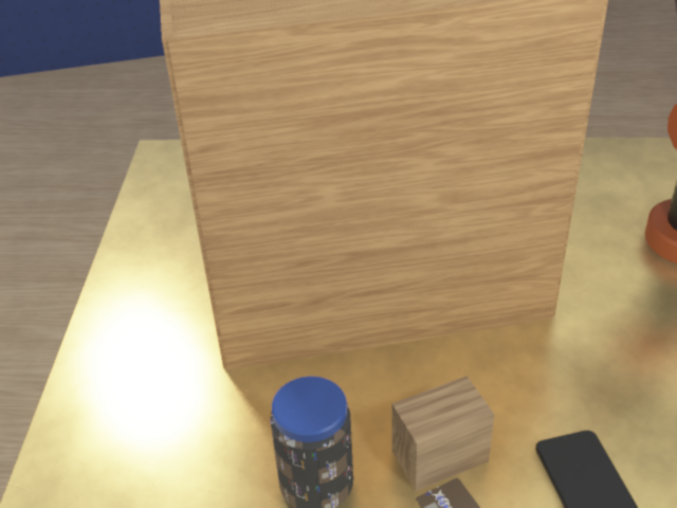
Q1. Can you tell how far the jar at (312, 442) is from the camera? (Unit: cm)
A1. 86.1 centimetres

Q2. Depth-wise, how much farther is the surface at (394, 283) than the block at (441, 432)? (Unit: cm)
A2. 13.8 centimetres

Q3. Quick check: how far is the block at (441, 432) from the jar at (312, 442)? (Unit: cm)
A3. 13.8 centimetres

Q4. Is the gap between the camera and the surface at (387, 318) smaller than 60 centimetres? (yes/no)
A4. no

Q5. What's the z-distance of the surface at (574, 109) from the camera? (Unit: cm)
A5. 93.1 centimetres

